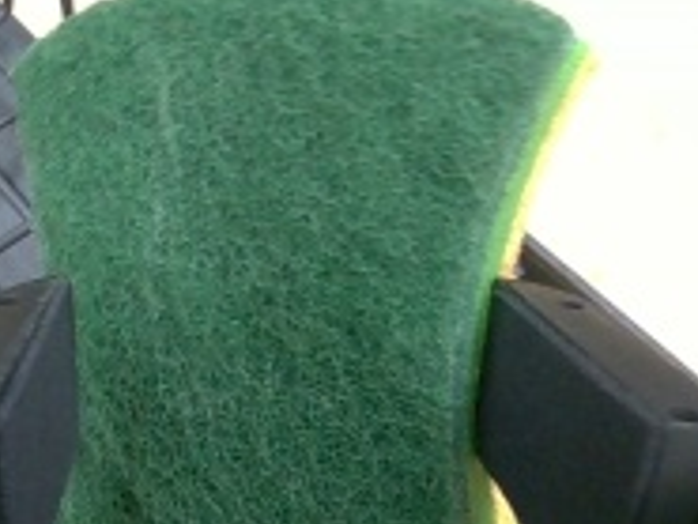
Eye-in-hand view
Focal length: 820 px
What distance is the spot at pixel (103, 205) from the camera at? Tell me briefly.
Maybe 0.103 metres.
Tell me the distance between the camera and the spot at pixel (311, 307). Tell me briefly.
Somewhere near 0.095 metres.
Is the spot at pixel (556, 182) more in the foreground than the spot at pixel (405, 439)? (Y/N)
N
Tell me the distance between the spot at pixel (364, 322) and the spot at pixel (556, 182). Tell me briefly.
Looks like 0.182 metres.
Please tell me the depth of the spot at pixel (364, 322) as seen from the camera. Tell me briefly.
Roughly 0.094 metres from the viewpoint.
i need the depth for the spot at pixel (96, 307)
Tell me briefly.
About 0.102 metres from the camera.
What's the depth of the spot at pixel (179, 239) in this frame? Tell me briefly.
Close to 0.099 metres.
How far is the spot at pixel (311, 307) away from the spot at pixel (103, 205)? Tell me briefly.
The distance is about 0.031 metres.
